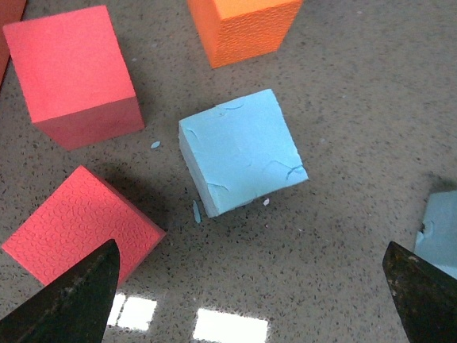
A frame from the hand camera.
Query: gap between jaw tips and the orange cube seen at (240, 27), in millimetres?
Result: about 169 millimetres
